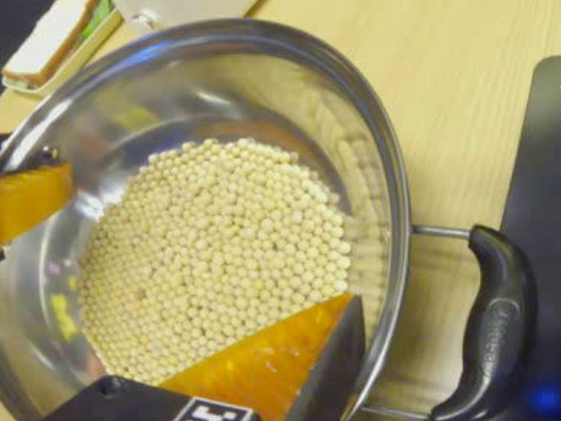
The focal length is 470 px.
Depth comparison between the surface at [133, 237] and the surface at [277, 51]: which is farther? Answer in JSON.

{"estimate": "surface at [133, 237]"}

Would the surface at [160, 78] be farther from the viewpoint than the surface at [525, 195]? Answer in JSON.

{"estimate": true}

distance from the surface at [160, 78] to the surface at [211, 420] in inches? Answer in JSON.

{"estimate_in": 8.7}

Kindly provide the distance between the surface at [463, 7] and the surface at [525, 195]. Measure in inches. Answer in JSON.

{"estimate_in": 8.8}

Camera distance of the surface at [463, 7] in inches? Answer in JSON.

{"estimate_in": 12.1}

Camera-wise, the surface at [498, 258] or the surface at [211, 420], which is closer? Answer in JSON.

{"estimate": "surface at [211, 420]"}

